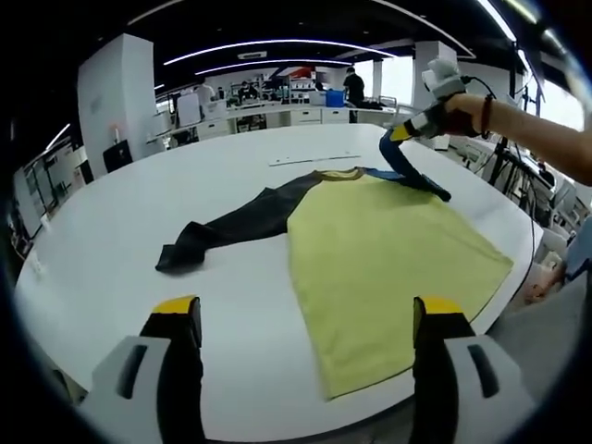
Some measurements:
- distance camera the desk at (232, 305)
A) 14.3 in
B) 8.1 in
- B
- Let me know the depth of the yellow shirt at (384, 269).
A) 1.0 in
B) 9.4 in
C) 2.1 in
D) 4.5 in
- B
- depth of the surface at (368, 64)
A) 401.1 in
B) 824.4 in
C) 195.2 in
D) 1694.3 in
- C
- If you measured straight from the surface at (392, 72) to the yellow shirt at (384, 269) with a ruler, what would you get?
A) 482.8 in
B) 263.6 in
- B
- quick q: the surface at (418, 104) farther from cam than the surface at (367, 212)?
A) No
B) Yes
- B
